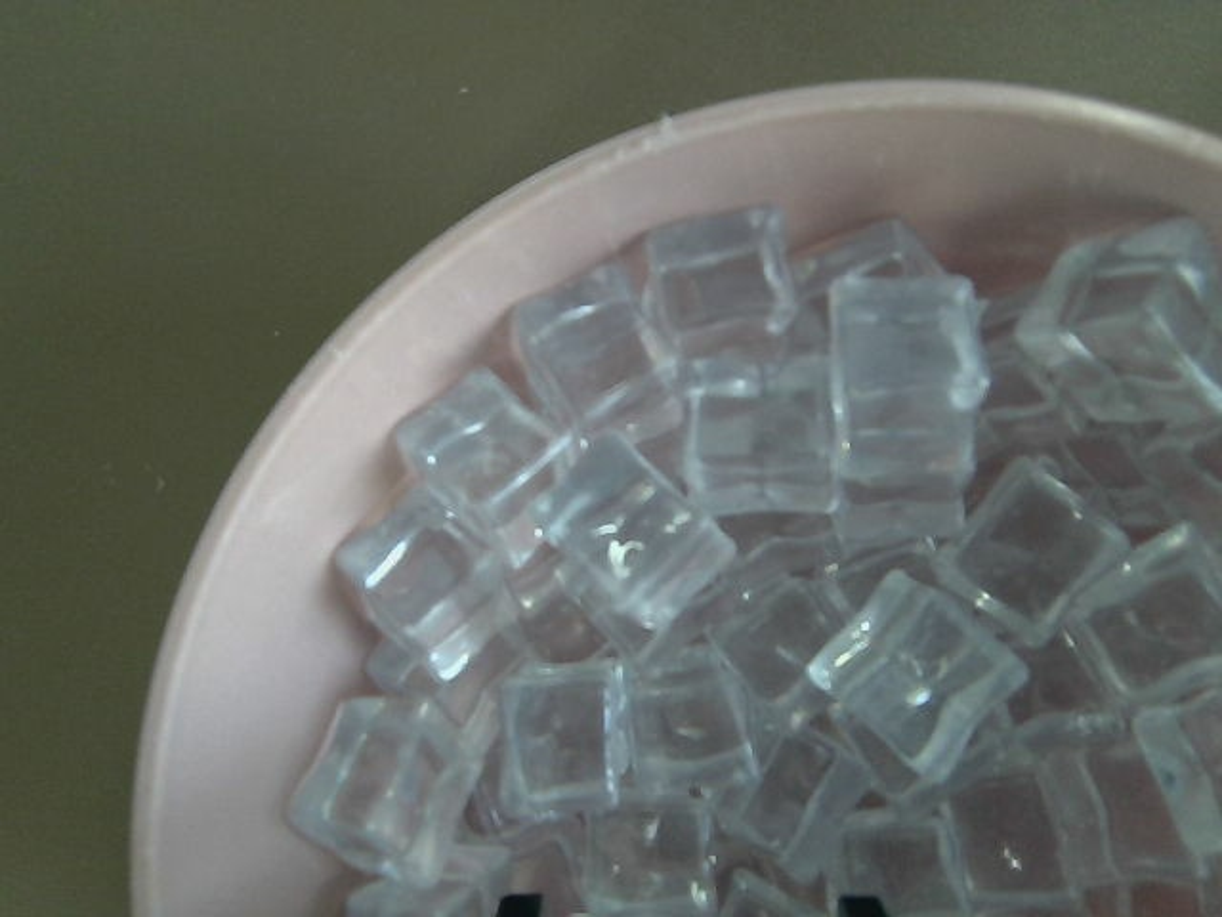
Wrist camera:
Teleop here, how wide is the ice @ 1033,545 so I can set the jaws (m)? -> 0.020 meters
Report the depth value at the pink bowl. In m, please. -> 0.127 meters
